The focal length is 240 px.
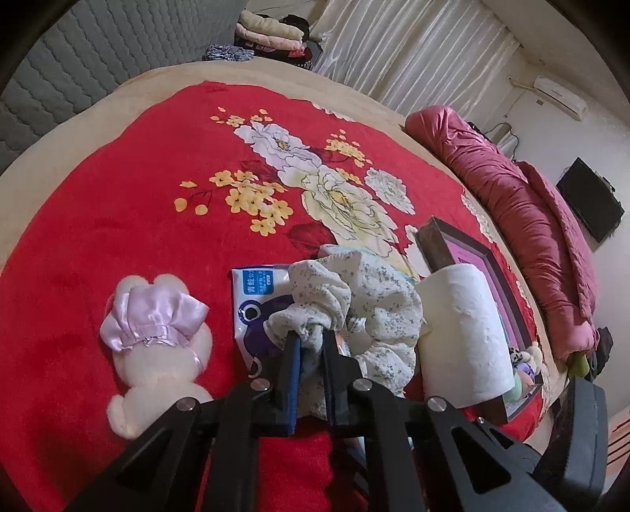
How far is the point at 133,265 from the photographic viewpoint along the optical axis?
0.143 m

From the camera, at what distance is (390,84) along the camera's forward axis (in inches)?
78.98

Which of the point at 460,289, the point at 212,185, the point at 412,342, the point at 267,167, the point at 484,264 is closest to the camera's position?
the point at 412,342

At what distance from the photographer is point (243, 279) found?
16.4cm

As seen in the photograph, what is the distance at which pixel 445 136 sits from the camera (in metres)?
0.855

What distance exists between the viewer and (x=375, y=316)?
0.449 ft

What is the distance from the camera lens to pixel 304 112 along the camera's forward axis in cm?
46.7

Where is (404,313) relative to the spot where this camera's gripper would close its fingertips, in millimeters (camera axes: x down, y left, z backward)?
(-11, -56, -10)

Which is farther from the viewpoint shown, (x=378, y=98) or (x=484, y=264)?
(x=378, y=98)

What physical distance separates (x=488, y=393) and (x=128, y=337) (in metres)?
0.239

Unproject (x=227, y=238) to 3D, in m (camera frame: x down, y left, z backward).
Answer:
(-0.032, 0.072, -0.196)

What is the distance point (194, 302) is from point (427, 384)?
196 mm

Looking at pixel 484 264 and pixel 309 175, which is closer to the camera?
pixel 309 175

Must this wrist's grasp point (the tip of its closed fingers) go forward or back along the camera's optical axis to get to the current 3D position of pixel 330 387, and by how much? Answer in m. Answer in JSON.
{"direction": "back", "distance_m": 0.052}

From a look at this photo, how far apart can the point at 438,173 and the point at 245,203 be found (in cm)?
66.6

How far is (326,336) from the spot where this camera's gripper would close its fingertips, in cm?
1.8

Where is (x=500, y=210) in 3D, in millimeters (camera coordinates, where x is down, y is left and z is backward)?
(-270, -778, -753)

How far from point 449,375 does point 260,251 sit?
0.628ft

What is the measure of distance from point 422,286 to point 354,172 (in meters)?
0.260

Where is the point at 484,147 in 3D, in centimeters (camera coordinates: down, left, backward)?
(-61.5, -82.5, -82.5)

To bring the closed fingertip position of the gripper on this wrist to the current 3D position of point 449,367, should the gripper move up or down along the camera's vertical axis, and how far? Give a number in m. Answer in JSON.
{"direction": "down", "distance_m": 0.040}

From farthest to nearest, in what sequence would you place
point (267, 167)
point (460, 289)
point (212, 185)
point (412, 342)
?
point (267, 167) → point (212, 185) → point (460, 289) → point (412, 342)

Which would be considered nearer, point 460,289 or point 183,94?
point 460,289

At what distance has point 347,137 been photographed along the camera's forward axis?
1.552 ft

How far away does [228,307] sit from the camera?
163 mm

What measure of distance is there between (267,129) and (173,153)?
0.633 ft

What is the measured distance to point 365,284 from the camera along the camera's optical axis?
0.442 ft
